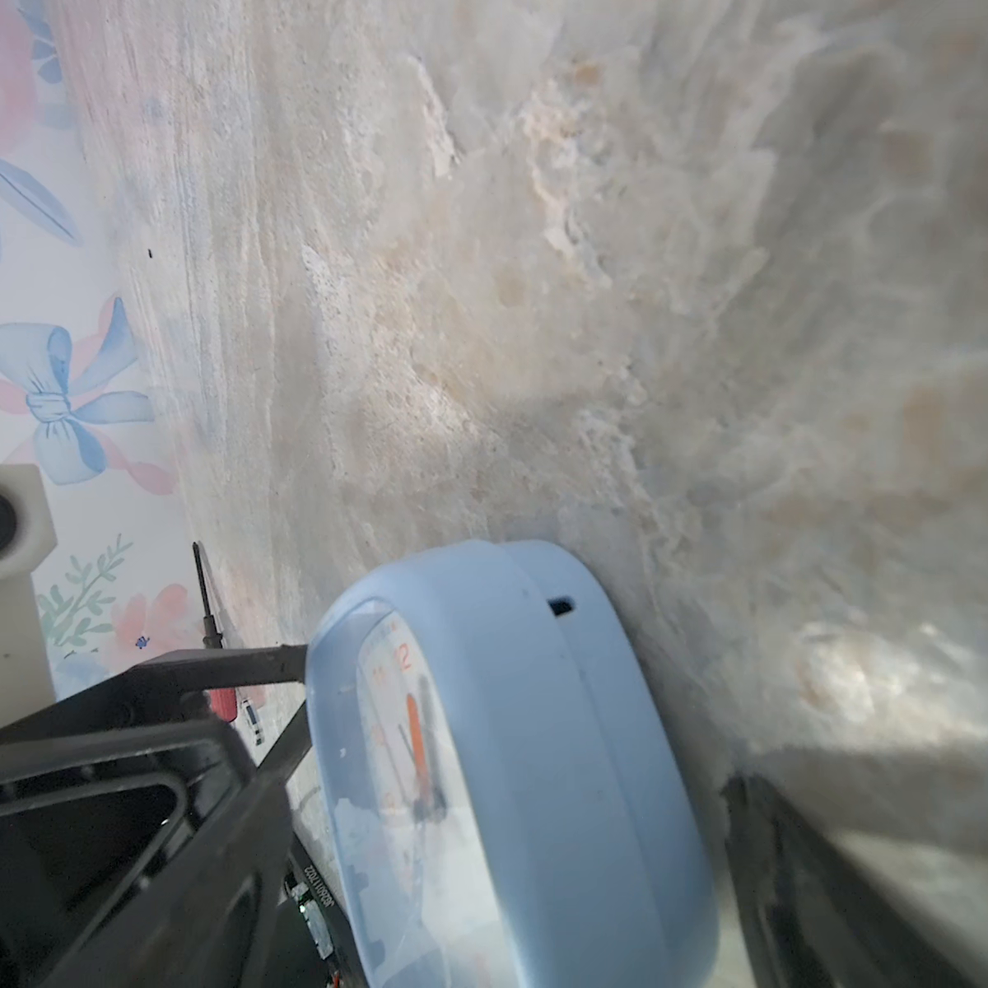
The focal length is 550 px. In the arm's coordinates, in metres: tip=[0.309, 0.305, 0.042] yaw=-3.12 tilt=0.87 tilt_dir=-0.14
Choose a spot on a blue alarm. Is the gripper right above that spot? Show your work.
Blue alarm: at (578, 849)
Spot straight below the gripper: (637, 723)
Gap right in the image ≈ 0.015 m, ignoring height (the point only appears left of the landing spot because of the viewpoint)
Gap up in the image ≈ 0.008 m, ignoring height (the point only appears below the landing spot because of the viewpoint)
Image right, in the arm's axes = (cos(yaw), sin(yaw)) = (cos(-3.12), sin(-3.12)) = (-1.000, -0.022)
Image up, in the arm's axes = (-sin(yaw), cos(yaw)) = (0.022, -1.000)
Move = gap right · image right + gap up · image up = 0.015 · (-1.000, -0.022) + 0.008 · (0.022, -1.000) = (-0.015, -0.008) m
New position = tip + move = (0.309, 0.305) + (-0.015, -0.008) = (0.294, 0.297) m
Distance to move = √((-0.015)² + (-0.008)²) = 0.017 m
Lined up (within 0.02 m)? 0.017 < 0.02, so yes
